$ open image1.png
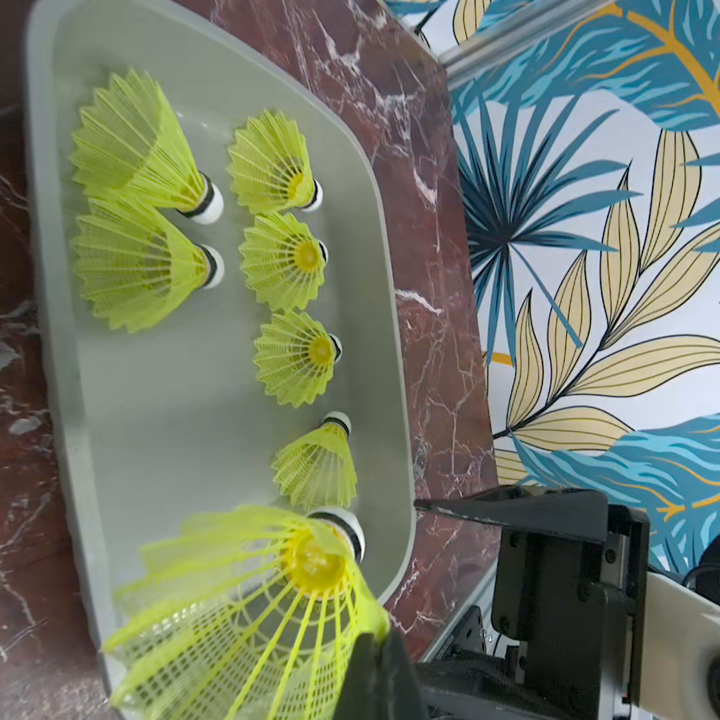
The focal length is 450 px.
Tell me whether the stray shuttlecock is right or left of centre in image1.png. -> left
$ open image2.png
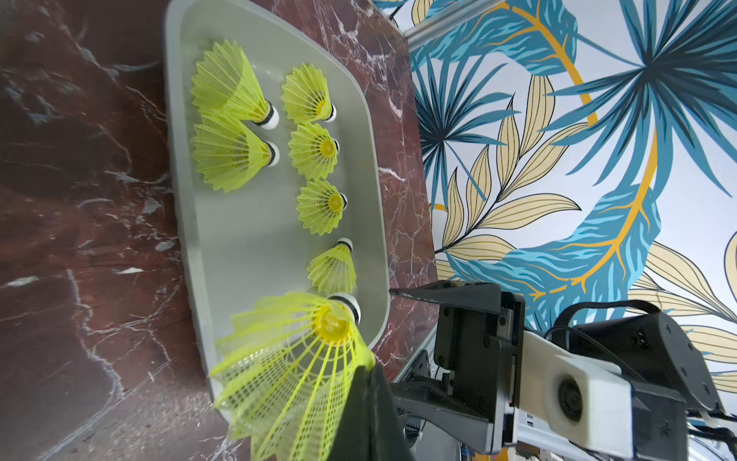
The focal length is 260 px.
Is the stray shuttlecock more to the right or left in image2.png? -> left
